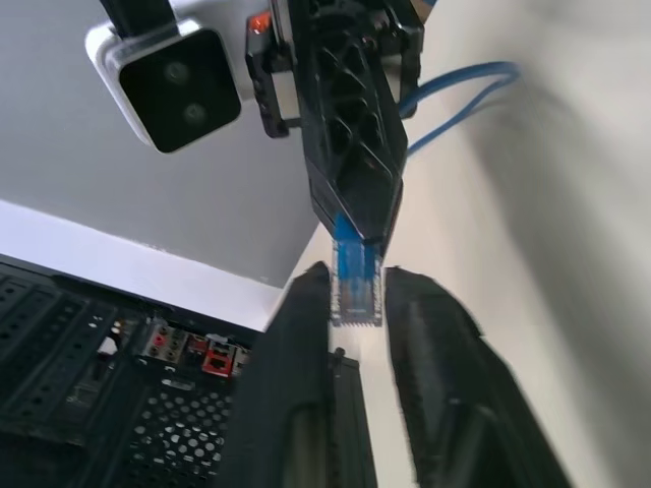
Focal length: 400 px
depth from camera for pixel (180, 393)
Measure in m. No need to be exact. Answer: Its depth is about 0.29 m.
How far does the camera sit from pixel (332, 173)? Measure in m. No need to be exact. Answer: Somewhere near 0.10 m.
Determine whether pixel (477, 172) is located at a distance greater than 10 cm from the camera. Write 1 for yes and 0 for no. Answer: 1
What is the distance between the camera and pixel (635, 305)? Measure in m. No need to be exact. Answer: It's 0.14 m away.
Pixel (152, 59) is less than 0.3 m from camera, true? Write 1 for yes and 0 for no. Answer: 1
